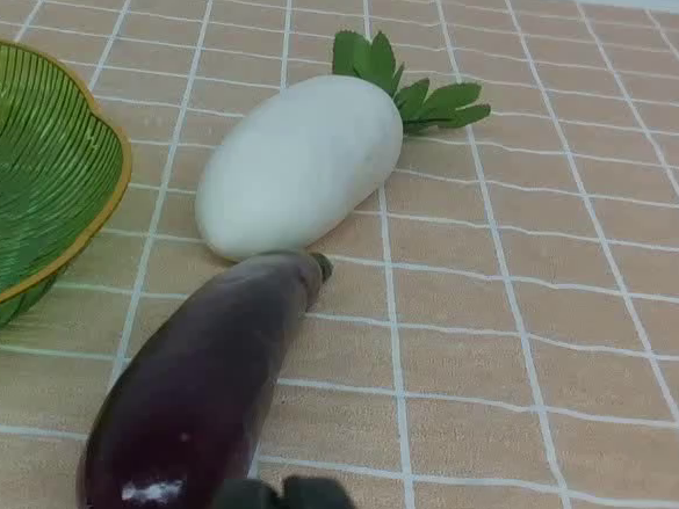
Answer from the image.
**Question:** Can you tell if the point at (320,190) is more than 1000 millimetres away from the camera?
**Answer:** no

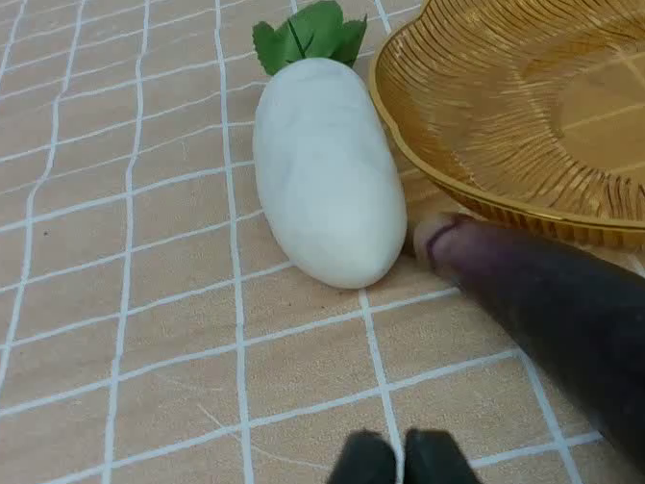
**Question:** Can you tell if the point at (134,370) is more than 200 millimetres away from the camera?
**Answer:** yes

